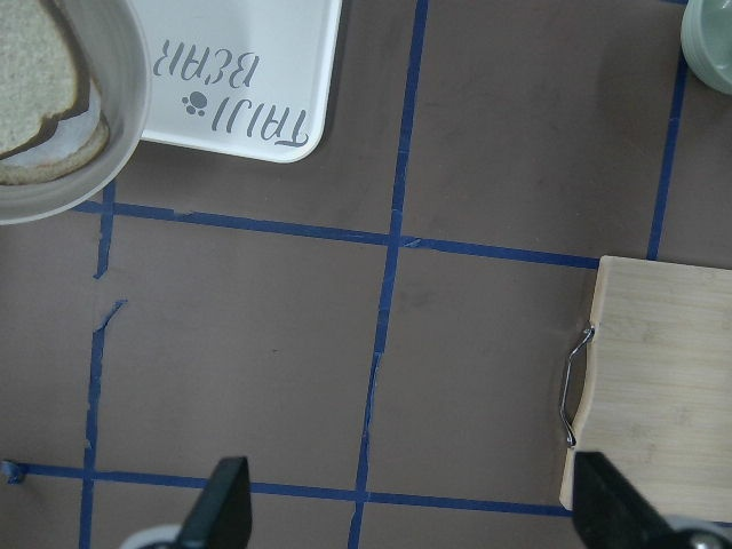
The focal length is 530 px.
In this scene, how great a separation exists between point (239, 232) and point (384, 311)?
0.144 m

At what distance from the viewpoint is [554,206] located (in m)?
0.474

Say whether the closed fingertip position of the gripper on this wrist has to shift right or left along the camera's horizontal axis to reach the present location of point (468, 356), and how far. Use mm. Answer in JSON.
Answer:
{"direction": "right", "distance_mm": 79}

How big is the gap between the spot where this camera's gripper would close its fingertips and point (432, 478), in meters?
0.363

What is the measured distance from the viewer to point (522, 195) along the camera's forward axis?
47.2cm

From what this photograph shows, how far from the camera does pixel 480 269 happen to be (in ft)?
1.563

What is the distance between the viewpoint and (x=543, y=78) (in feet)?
1.516

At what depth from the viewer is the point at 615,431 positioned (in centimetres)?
48.3

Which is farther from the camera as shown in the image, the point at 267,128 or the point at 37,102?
the point at 267,128

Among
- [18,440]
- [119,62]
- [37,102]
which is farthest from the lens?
[18,440]

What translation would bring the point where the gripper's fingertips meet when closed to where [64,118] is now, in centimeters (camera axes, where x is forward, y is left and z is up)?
(18.6, 21.0, 16.0)

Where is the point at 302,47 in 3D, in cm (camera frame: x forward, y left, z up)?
(44.6, 5.5, 19.0)

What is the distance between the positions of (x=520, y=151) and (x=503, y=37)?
98mm

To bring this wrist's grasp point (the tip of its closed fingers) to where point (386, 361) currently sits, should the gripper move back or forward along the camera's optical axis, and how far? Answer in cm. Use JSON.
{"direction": "forward", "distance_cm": 32.0}

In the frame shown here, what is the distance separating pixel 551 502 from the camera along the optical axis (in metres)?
0.504

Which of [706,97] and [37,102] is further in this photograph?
[706,97]

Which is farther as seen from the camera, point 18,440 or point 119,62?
point 18,440

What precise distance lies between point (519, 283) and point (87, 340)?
1.251 ft

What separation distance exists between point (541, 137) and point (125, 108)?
33.7cm

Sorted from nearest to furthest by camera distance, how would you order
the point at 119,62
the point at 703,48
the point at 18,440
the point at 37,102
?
1. the point at 37,102
2. the point at 119,62
3. the point at 703,48
4. the point at 18,440

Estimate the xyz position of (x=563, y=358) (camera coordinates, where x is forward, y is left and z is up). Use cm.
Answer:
(48.9, -17.9, -7.7)

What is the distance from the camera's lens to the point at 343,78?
1.481 ft

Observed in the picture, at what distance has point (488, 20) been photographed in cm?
45.4

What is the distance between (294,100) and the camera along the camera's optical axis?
44.9cm

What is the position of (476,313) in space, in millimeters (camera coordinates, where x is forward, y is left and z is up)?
(480, -97, -36)

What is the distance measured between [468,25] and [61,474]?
52.9 centimetres

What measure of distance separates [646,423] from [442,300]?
8.64 inches
